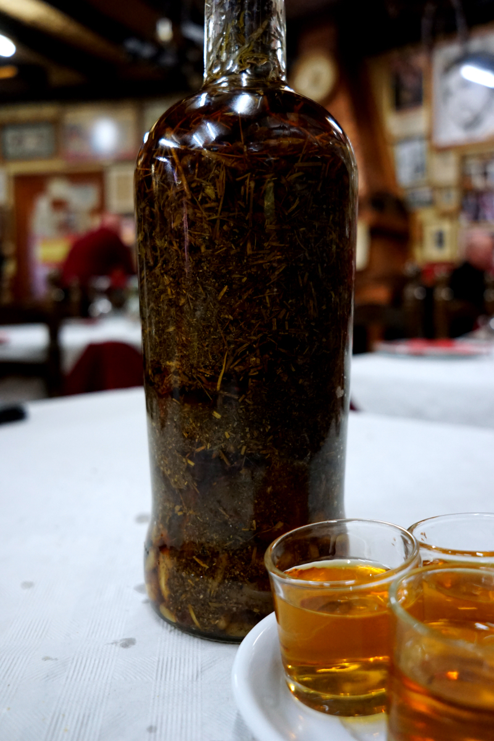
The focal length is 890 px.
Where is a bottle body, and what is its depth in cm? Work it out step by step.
Position in the image: (243, 342)
Opposite edges: (225, 636), (256, 89)
Apparent size = √((256 - 225)² + (636 - 89)²) = 548 px
True size ≈ 20.1 cm
Distance = focal length × true size / apparent size = 890 × 20.1 / 548 = 32.6 cm
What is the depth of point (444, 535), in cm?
32.5
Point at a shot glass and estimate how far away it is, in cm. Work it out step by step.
Position in the image: (337, 610)
Opposite edges: (333, 714), (343, 519)
Apparent size = √((343 - 333)² + (714 - 519)²) = 195 px
True size ≈ 6.7 cm
Distance = focal length × true size / apparent size = 890 × 6.7 / 195 = 30.6 cm
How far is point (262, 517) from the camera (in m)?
0.330
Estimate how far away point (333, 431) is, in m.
0.335
